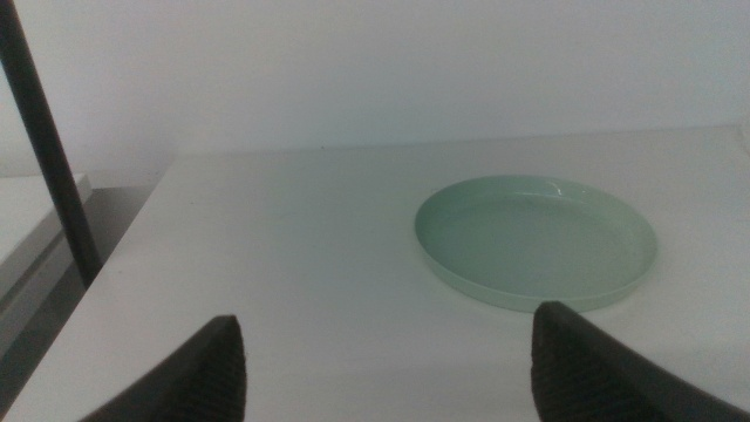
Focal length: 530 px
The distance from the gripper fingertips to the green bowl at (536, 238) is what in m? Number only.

0.342

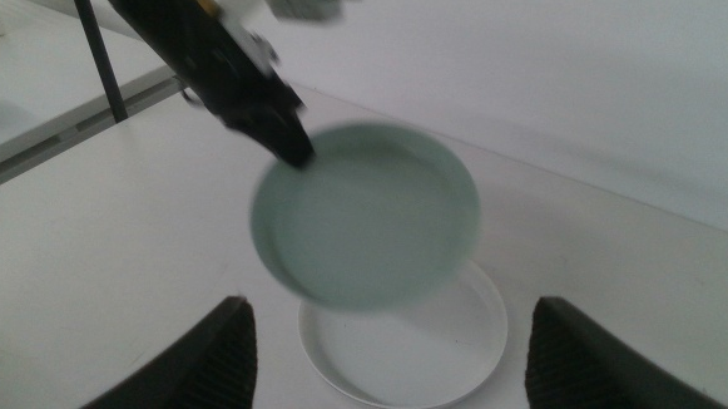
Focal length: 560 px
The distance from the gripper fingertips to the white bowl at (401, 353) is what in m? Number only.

0.388

